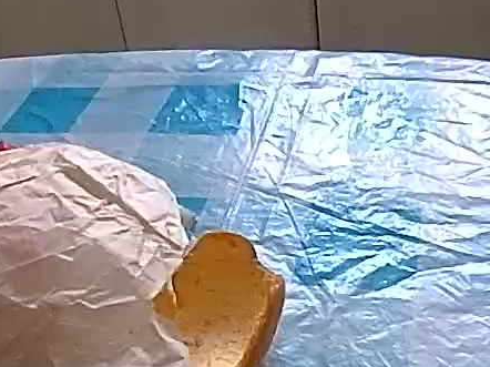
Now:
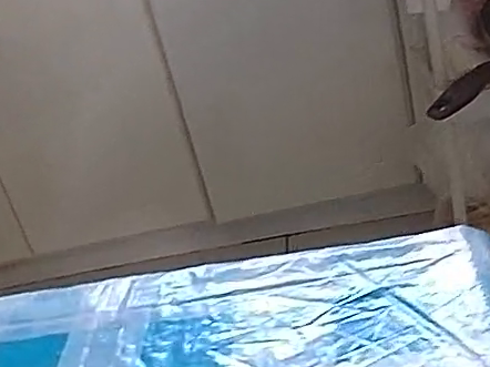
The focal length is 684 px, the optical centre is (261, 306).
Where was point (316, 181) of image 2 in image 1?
[426, 37]
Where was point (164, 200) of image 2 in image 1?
[274, 25]
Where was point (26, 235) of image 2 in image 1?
[125, 37]
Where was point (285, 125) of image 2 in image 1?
out of view
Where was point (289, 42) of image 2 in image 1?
out of view
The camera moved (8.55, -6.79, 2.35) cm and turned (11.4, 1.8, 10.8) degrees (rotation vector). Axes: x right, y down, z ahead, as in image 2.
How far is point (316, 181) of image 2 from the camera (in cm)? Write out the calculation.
Match in image 1: (426, 37)
Lens distortion: too large to triangulate
Estimated depth ≈ 115.3 cm
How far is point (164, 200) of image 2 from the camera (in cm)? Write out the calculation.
Match in image 1: (274, 25)
Lens distortion: too large to triangulate
Estimated depth ≈ 119.0 cm
